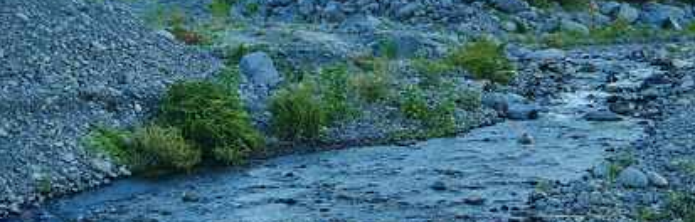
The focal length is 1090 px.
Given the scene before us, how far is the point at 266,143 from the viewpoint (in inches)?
601

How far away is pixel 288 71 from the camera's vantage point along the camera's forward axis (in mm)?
18971

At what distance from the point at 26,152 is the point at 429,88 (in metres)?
7.55

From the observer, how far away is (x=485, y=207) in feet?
37.6

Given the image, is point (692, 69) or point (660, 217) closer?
point (660, 217)

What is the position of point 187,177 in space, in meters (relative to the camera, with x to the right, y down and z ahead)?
(-1.96, 0.81, 13.65)

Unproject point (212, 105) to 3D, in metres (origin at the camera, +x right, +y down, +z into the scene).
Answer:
(-1.83, -0.09, 15.02)

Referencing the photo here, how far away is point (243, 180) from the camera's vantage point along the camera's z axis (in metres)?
13.3

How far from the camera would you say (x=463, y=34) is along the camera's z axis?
83.4 ft

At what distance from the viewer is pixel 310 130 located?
15.6m

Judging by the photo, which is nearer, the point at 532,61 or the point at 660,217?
the point at 660,217

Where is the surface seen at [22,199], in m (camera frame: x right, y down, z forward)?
(-3.52, 0.95, 12.13)

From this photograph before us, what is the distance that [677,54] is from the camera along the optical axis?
2370cm

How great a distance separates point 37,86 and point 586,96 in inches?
370

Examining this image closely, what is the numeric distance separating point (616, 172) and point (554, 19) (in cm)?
1632

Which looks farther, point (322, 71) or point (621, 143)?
point (322, 71)

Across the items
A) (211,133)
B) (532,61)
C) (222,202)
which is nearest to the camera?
(222,202)

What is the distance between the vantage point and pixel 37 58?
15377 mm

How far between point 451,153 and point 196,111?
11.5 ft

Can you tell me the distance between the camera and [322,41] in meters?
21.5

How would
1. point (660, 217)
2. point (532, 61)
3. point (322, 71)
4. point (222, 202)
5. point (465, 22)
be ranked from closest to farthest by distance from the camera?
1. point (660, 217)
2. point (222, 202)
3. point (322, 71)
4. point (532, 61)
5. point (465, 22)

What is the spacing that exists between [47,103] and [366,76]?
5.54 meters

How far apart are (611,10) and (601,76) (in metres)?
8.80
